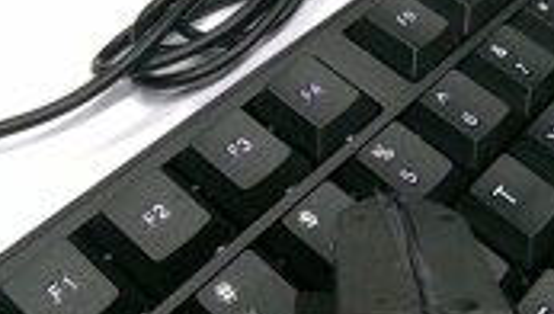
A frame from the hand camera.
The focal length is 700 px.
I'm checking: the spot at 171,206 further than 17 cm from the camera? no
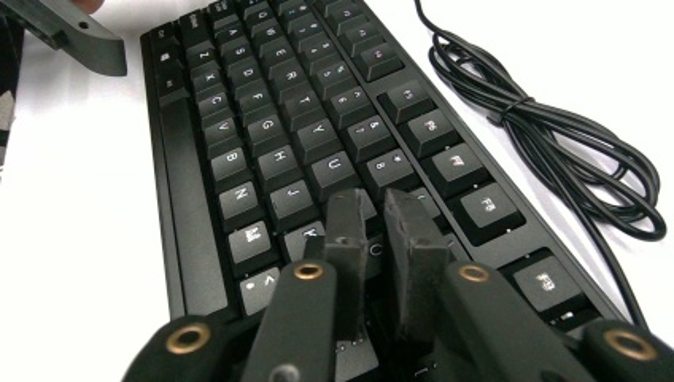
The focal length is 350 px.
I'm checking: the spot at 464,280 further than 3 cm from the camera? yes
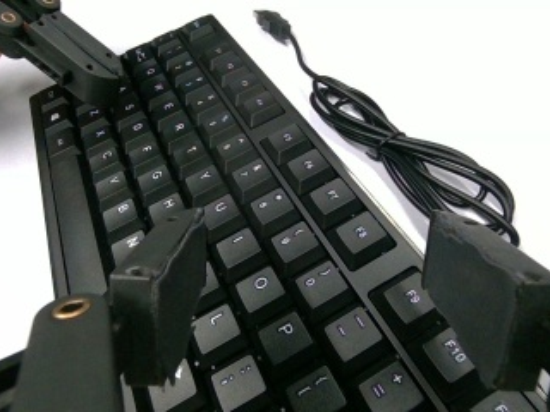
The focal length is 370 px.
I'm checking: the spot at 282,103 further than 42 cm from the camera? no
